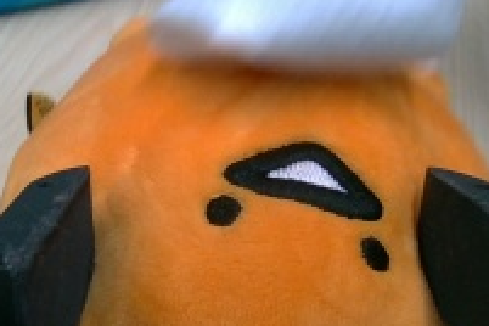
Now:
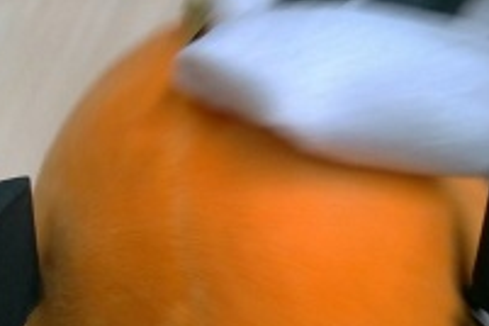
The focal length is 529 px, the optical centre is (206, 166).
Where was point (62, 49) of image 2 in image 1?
hidden
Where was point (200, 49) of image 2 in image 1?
moved
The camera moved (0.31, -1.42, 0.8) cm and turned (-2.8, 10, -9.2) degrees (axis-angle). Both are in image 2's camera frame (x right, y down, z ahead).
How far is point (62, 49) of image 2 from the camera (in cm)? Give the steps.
In image 1: hidden, so can't triangulate
Depth ≈ 24.6 cm
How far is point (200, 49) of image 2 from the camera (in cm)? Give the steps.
In image 1: it moved, so can't triangulate
Depth ≈ 8.6 cm
